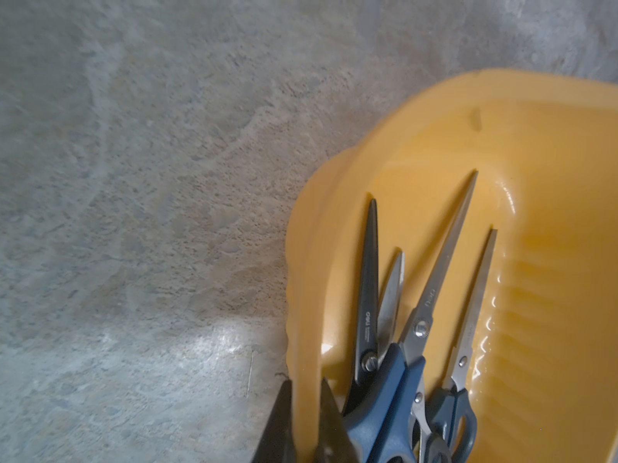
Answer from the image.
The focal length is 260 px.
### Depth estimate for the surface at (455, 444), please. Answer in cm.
15.6 centimeters.

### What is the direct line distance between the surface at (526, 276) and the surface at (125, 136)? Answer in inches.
8.4 inches.

